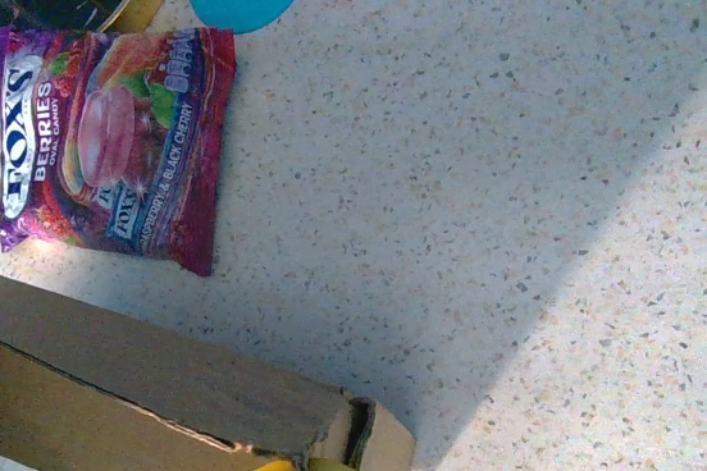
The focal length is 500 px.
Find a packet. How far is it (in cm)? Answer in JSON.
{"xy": [113, 117], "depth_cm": 25.0}
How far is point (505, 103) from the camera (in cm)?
22.6
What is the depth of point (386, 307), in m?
0.242
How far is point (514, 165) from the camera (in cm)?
22.4
